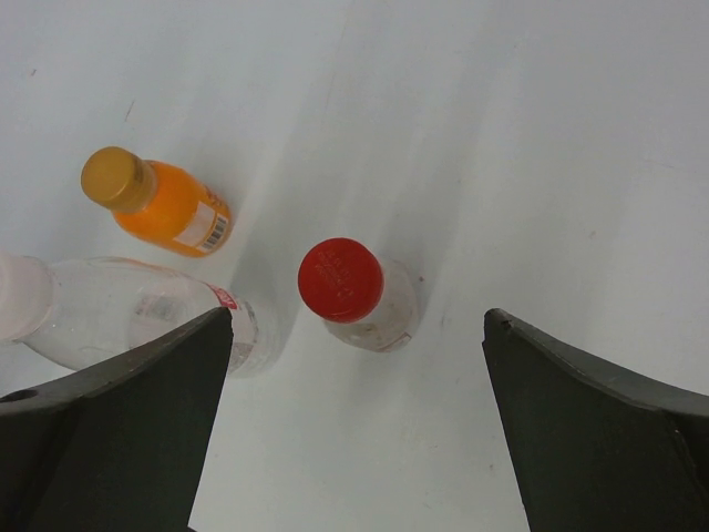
If this picture were rotated 180 degrees, would the orange-filled bottle at column 153, row 198 end up to the right or left of the red cap at column 340, row 277?
right
A robot computes the horizontal offset from the red cap at column 340, row 277 to the orange-filled bottle at column 153, row 198 in image pixels, with x increasing rightward. Is that offset negative or positive?
negative
